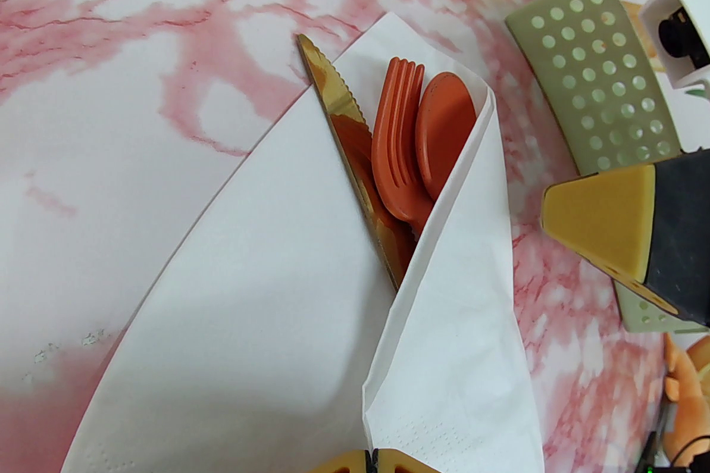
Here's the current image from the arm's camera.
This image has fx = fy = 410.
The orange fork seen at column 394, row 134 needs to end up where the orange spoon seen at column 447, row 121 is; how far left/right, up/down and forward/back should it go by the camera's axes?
1.7 cm to the right; 0.7 cm up; 0.6 cm forward.
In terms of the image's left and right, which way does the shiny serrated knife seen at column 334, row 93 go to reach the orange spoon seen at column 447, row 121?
Right.
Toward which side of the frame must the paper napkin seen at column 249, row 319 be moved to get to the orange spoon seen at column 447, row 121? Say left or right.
Right.
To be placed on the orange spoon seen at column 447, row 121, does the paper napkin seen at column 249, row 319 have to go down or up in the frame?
Up.
